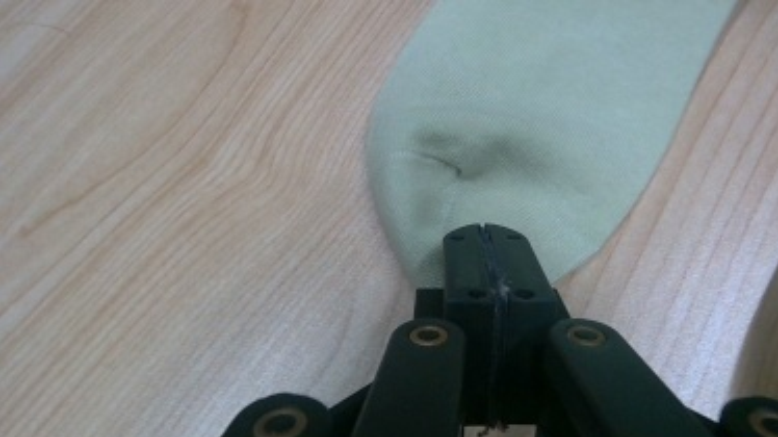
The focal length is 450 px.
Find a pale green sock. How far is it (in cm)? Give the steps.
Pixel: (531, 100)
Edge pixels: (367, 142), (668, 142)
Size in pixels = 668 - 367 = 301 px
True size ≈ 8.3 cm
Depth = focal length · true size / size in pixels = 450 · 8.3 / 301 = 12.4 cm
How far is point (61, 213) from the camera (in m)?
0.13
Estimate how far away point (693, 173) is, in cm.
11.8
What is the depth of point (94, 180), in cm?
13.5
